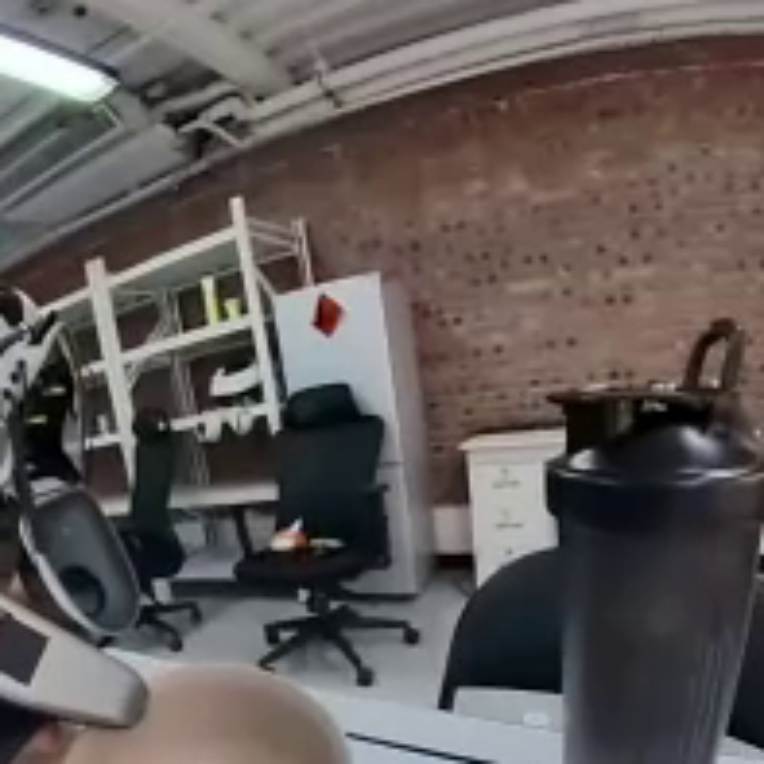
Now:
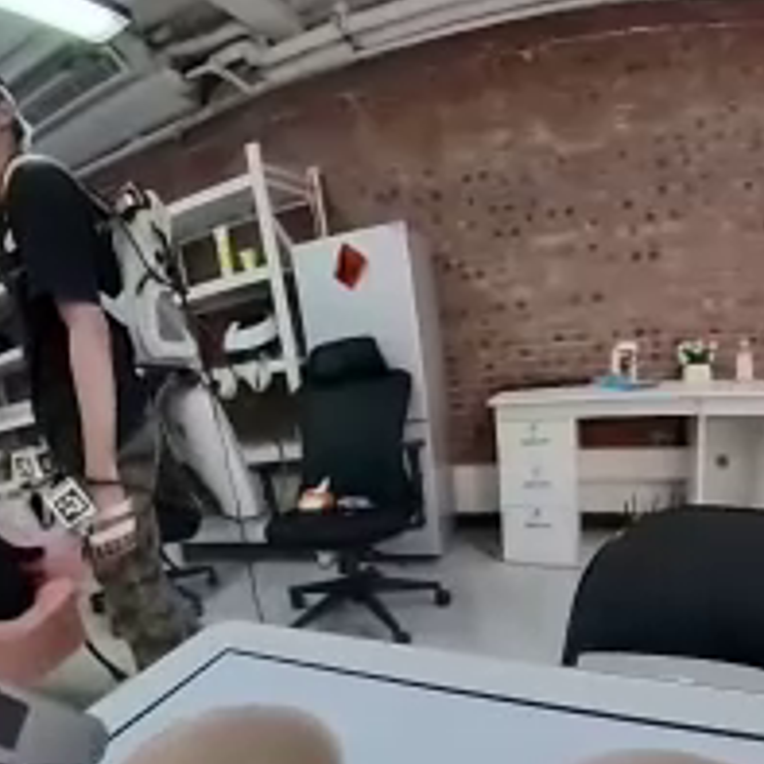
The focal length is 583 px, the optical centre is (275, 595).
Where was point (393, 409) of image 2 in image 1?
[366, 453]
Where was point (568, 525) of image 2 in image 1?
hidden
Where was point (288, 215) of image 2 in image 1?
[274, 265]
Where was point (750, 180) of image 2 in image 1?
[722, 222]
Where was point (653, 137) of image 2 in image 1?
[626, 183]
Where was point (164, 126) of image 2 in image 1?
[160, 178]
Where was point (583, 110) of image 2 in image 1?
[557, 158]
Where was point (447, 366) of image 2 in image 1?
[427, 411]
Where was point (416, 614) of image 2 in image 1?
[383, 652]
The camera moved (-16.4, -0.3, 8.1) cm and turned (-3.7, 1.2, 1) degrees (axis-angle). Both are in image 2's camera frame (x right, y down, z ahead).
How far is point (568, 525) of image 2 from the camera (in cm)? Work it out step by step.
In image 1: hidden, so can't triangulate
Estimated depth ≈ 239.8 cm
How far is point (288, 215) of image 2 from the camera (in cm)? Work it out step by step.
In image 1: (274, 265)
Lens distortion: too large to triangulate
Estimated depth ≈ 282.4 cm
